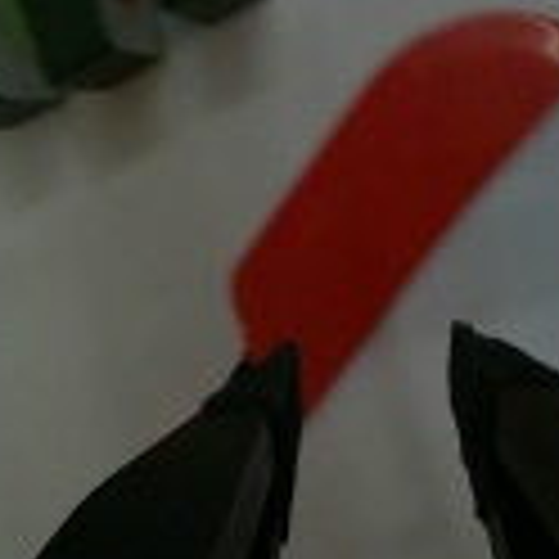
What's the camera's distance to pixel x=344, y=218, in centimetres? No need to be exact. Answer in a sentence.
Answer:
Along the camera's viewing axis, pixel x=344, y=218 is 21 cm out.
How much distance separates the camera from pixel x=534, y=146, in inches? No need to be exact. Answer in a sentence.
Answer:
The estimated depth of pixel x=534, y=146 from the camera is 8 in.
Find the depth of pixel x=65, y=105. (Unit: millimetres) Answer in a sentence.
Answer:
Pixel x=65, y=105 appears at a camera distance of 220 mm.
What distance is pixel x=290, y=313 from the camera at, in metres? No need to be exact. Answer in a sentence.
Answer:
From the lens, pixel x=290, y=313 is about 0.21 m away.
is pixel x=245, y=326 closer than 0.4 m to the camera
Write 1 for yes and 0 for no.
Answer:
1
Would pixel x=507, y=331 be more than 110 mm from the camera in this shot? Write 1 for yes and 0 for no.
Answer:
1
